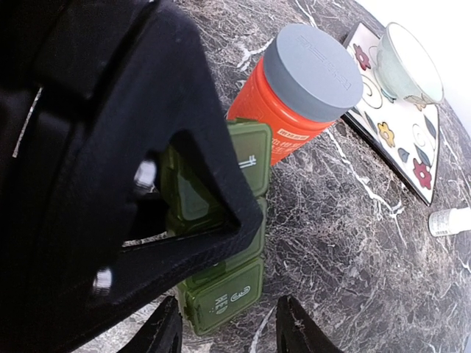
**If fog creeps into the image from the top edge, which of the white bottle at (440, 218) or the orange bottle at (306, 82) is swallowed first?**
the orange bottle

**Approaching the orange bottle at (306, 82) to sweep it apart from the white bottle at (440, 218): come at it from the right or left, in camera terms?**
right

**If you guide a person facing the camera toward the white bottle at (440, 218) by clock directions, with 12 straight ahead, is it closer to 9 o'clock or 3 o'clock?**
9 o'clock

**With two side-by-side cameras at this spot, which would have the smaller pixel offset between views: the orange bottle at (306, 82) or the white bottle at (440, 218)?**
the white bottle

